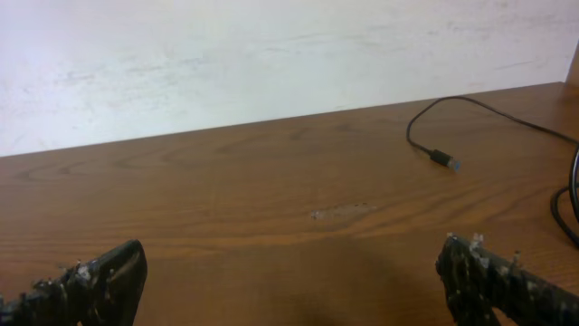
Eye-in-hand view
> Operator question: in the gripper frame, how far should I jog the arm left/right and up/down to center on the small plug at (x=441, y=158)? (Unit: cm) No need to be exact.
right by 21 centimeters; down by 9 centimeters
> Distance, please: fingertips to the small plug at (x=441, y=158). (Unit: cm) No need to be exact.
39 centimeters
